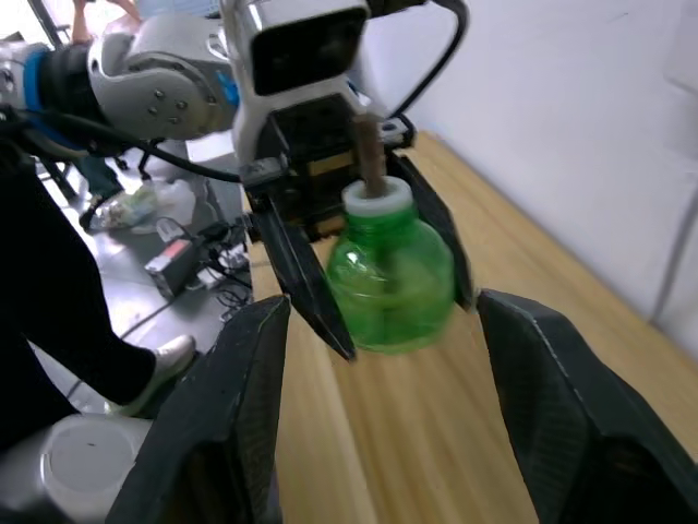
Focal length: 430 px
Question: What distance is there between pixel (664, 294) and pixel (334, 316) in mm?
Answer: 329 mm

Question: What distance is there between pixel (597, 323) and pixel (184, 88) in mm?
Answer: 342 mm

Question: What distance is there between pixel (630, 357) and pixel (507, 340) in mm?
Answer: 293 mm

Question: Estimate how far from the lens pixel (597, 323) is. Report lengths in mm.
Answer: 340 mm

